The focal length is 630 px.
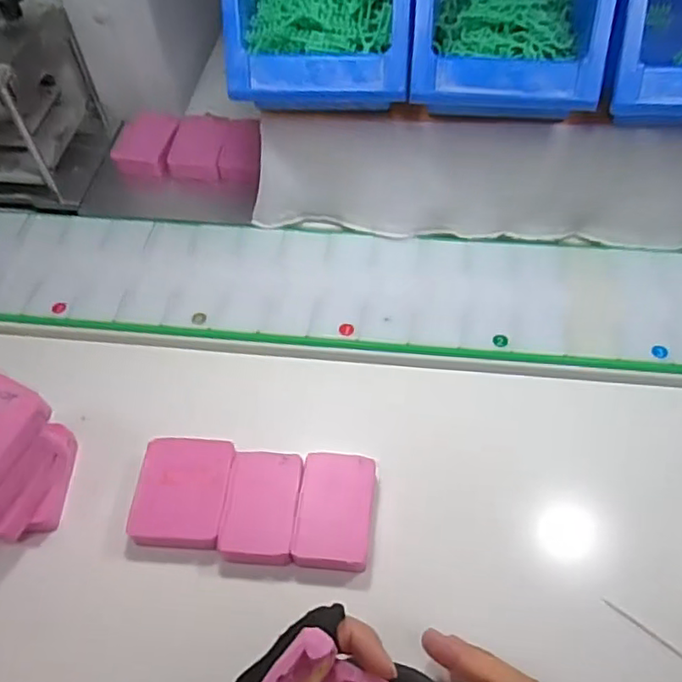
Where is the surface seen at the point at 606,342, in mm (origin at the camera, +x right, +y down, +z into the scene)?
(196, 3, 464)

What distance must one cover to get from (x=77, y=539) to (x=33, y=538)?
0.028 metres

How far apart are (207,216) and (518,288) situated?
30.7 centimetres

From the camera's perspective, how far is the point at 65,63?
2.157 ft

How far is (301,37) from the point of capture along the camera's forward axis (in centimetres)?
46.4

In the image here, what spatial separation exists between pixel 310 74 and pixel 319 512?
29.6 cm

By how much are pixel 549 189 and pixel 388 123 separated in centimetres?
13.5

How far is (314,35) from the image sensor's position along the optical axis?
18.19 inches

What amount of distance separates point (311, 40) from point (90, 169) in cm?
29.5

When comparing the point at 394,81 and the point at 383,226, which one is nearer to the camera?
the point at 394,81

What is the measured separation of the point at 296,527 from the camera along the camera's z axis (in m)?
0.374

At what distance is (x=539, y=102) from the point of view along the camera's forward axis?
17.55 inches

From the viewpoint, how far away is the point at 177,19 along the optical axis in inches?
26.89

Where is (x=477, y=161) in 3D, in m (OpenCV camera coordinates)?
(0.104, -0.132, 0.501)

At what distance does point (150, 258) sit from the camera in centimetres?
54.6

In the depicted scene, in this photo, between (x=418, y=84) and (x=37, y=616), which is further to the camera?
(x=418, y=84)

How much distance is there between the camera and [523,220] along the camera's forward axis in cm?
53.3

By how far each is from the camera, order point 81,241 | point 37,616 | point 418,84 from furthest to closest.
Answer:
point 81,241 > point 418,84 > point 37,616

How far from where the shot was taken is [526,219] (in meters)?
0.531

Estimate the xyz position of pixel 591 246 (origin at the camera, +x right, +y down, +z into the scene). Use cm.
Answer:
(21.0, -7.6, 53.9)

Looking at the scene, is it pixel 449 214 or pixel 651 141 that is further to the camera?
pixel 449 214

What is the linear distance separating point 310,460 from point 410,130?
25.8cm

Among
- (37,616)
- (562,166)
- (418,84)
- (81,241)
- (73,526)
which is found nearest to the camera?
(37,616)
